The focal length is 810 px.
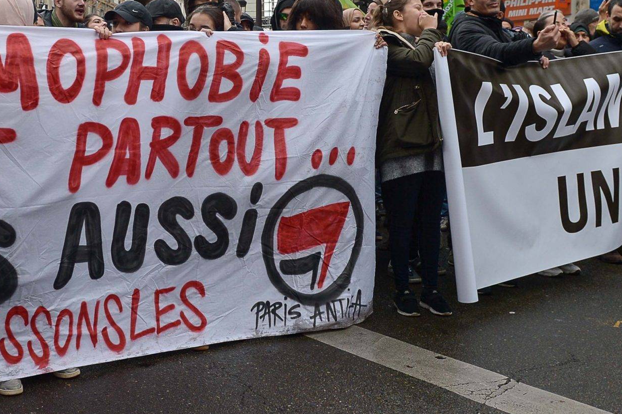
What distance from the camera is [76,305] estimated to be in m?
3.71

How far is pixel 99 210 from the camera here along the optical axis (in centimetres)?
380

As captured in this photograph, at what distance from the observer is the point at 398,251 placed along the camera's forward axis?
488cm

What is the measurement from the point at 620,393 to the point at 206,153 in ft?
7.22

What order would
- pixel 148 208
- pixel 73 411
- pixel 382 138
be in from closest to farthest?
pixel 73 411 → pixel 148 208 → pixel 382 138

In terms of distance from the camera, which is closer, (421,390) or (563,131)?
(421,390)

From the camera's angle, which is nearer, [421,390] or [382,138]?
[421,390]

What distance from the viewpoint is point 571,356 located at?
412cm

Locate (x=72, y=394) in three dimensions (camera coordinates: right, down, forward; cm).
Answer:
(-106, 83, 351)

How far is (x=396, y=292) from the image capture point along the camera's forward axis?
5.14 m

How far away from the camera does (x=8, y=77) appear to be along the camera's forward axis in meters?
3.59

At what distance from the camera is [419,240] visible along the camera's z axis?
500 centimetres

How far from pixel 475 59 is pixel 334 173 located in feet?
4.04

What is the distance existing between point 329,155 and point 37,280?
1.75 metres

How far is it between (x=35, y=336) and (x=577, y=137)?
3.78 metres

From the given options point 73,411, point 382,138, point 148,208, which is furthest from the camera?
point 382,138

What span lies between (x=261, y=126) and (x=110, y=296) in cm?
122

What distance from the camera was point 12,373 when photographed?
352 cm

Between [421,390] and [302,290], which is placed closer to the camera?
[421,390]

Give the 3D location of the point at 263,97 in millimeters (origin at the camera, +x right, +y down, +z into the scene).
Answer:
(-261, -593, 4337)

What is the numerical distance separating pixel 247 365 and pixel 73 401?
870 millimetres

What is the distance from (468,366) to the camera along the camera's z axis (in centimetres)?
398

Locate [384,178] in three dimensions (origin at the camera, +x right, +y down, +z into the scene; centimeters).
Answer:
(42, -17, 477)
